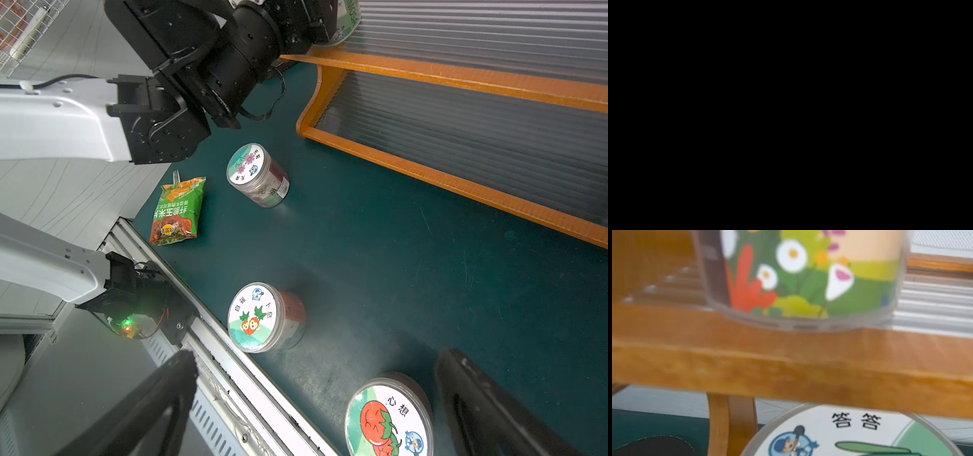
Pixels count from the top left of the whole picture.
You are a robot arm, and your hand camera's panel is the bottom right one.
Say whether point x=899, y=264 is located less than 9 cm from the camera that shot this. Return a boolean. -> true
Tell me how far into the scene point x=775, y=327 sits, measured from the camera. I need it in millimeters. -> Depth: 60 mm.
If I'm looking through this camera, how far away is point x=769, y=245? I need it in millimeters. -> 55 mm, roughly.
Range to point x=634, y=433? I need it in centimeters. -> It's roughly 45.1 cm from the lens.
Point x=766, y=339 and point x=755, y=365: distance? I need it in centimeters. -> Looks like 0.7 cm.
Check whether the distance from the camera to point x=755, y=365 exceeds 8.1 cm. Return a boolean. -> false
